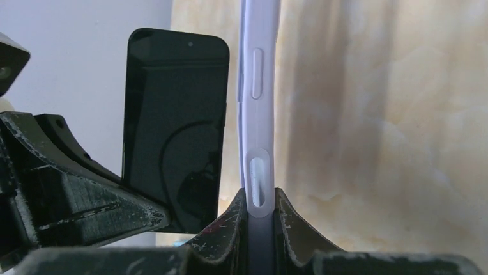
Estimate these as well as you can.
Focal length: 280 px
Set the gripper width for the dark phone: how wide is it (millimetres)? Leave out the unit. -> 68
